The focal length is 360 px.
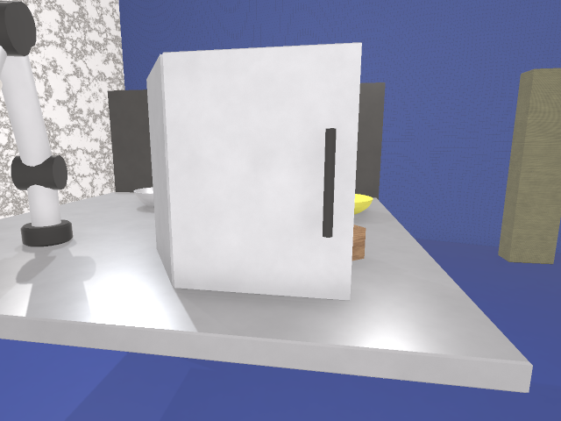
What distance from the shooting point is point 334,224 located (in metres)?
0.414

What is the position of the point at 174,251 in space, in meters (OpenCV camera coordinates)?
(-0.134, 0.052, 0.446)

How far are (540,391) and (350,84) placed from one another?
55.12 inches

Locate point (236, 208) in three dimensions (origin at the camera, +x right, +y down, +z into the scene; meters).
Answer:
(-0.053, -0.003, 0.426)

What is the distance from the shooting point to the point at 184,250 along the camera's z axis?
0.444m

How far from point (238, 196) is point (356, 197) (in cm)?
64.6

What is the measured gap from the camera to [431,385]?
1272mm

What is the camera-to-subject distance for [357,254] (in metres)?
0.585

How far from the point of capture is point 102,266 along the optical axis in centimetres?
53.9

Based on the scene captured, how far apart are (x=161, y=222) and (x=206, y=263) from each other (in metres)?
0.127

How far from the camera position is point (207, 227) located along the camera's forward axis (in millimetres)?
435

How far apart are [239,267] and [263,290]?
0.135ft

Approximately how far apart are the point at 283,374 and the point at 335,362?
106.7cm

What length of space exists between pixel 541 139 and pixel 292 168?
2658mm

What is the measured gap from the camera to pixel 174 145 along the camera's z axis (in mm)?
421

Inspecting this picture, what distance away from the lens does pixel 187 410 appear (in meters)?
1.117

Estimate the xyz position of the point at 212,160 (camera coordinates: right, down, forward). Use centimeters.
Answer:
(-8.0, -5.9, 41.8)

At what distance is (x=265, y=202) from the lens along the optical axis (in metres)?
0.420
